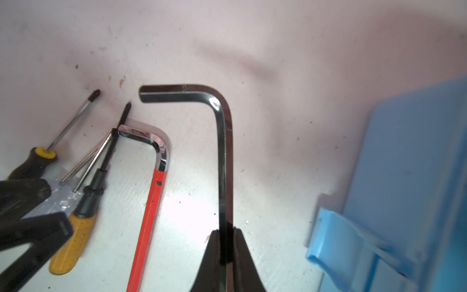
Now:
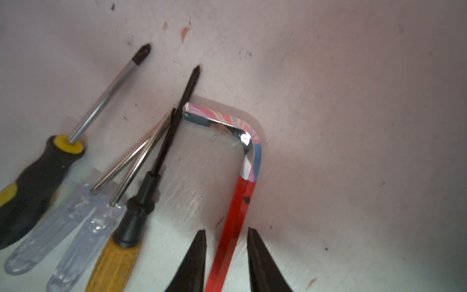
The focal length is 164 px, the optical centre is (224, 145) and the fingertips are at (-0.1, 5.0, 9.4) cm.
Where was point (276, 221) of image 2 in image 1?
[183, 197]
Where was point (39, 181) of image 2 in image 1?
[24, 177]
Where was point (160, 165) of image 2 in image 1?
[106, 164]
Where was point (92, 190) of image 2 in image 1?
[60, 182]
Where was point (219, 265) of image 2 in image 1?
[145, 228]
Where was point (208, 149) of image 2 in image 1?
[139, 153]
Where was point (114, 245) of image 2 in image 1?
[74, 216]
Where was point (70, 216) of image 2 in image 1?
[45, 200]
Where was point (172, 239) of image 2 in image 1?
[117, 214]
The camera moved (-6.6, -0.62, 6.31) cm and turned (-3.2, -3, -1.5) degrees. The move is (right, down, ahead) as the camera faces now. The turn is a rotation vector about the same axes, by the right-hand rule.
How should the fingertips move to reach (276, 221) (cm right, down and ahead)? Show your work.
In image 1: (183, 197)
Lens distortion: small
Without the rotation = (183, 197) rotated by (3.2, 3, 1.5) degrees = (191, 186)
Shift in x = 191 - 276 = -85 px
Pixels from centre = 191 - 224 = -33 px
Depth = (focal length * move right - pixels from centre * move ahead) / shift = (164 * (-6.6) - (-33) * 6.31) / (-85) = (-1082.4 - (-208.23)) / (-85) = -874.17 / (-85) = 10.3 cm
Right of the camera ~ 3.3 cm
Down from the camera ~ 4.5 cm
Offset = (right, down, depth) - fingertips = (3.3, 4.5, 10.3) - (-0.1, 5.0, 9.4) = (3.4, -0.5, 0.9) cm
Between the fingers? maybe
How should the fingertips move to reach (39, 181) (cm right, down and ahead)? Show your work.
In image 1: (24, 177)
Lens distortion: small
Without the rotation = (24, 177) rotated by (3.2, 3, 1.5) degrees = (45, 161)
Shift in y = 161 - 181 = -20 px
Pixels from centre = 161 - 145 = 16 px
Depth = (focal length * move down - pixels from centre * move ahead) / shift = (164 * (-0.62) - 16 * 6.31) / (-20) = (-101.68 - 100.96) / (-20) = -202.64 / (-20) = 10.1 cm
Right of the camera ~ -11.5 cm
Down from the camera ~ 2.1 cm
Offset = (right, down, depth) - fingertips = (-11.5, 2.1, 10.1) - (-0.1, 5.0, 9.4) = (-11.4, -2.9, 0.7) cm
Between the fingers? no
